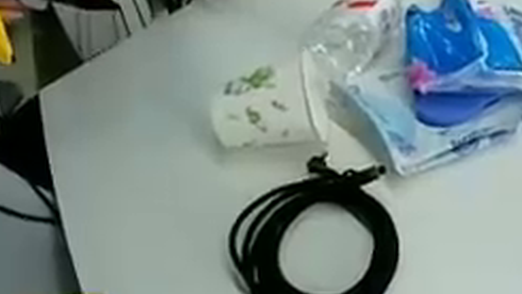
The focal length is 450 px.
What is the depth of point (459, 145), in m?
0.319
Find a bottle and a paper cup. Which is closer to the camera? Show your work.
Bottle: pixel (354, 30), depth: about 39.3 cm
Paper cup: pixel (273, 105), depth: about 33.0 cm
Compare the depths: 33.0 < 39.3
Closer: paper cup
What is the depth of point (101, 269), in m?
0.296
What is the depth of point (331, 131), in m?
0.368
